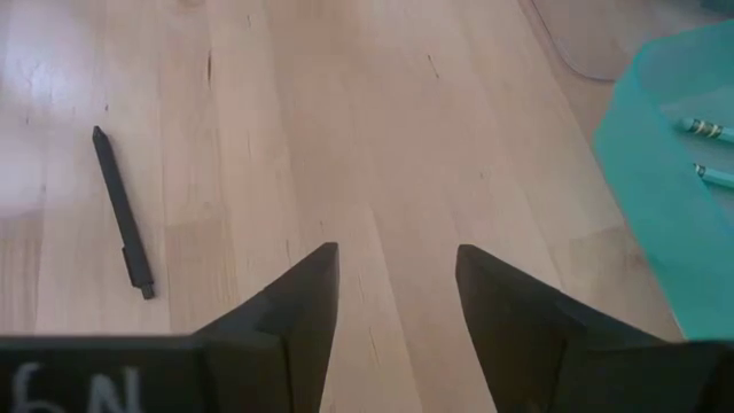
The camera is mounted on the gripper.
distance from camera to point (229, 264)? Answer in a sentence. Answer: Seen from the camera, point (229, 264) lies at a depth of 23.9 centimeters.
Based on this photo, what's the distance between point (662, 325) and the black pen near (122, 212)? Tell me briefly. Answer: Straight-line distance, point (662, 325) to the black pen near (122, 212): 34.3 centimeters.
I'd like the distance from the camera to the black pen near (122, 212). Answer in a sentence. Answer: The black pen near (122, 212) appears at a camera distance of 25.8 centimeters.
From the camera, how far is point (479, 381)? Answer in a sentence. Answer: Point (479, 381) has a depth from the camera of 20.0 centimeters.
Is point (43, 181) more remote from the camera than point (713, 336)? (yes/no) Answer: yes
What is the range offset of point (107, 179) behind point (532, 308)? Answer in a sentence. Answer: The front-to-back separation from point (532, 308) back to point (107, 179) is 20.2 centimeters.
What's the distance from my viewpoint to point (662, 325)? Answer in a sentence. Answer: Seen from the camera, point (662, 325) lies at a depth of 19.7 centimeters.
